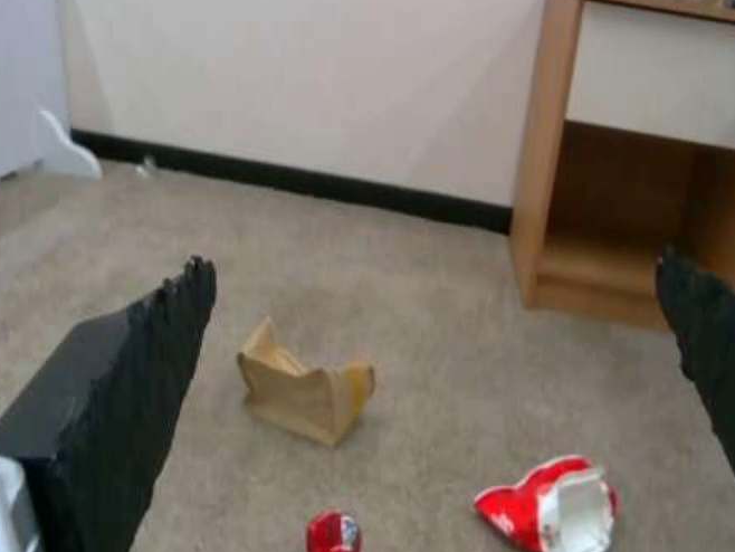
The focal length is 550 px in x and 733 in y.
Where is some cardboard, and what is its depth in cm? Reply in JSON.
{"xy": [306, 392], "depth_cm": 67.5}
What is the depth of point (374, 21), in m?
1.238
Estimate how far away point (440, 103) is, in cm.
128.3
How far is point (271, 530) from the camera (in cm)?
59.3
